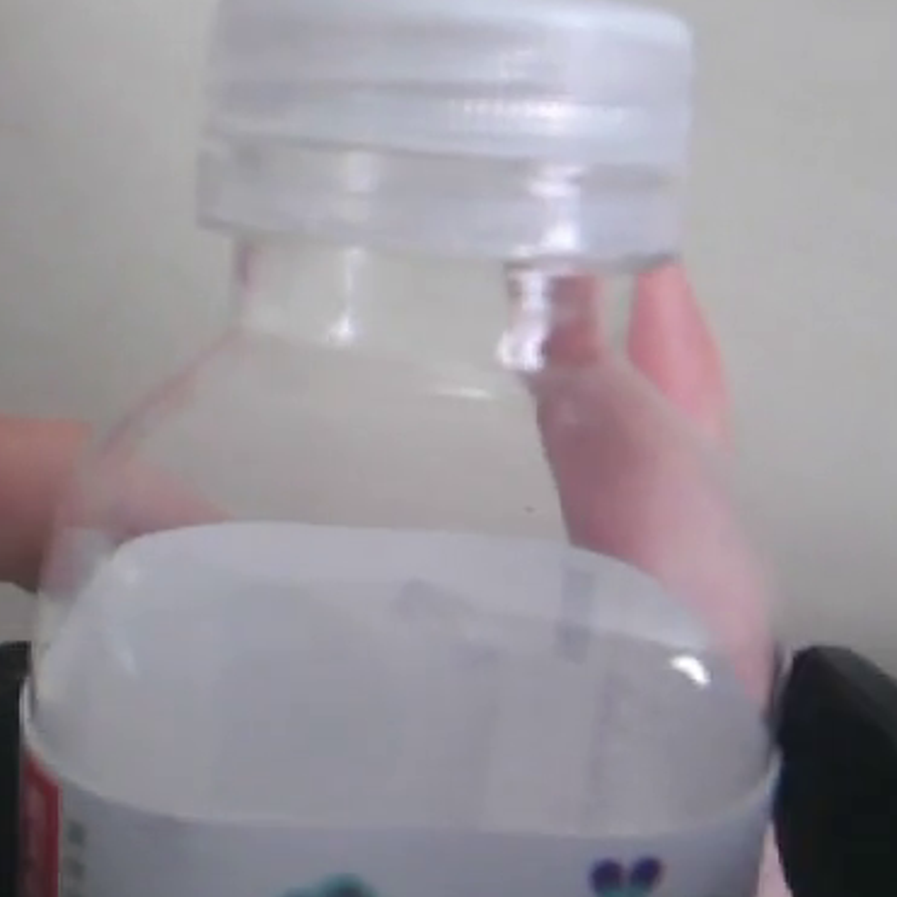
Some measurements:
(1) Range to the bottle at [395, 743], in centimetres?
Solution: 8.7 centimetres
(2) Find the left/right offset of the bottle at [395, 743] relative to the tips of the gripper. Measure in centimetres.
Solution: Left: 0.4 centimetres
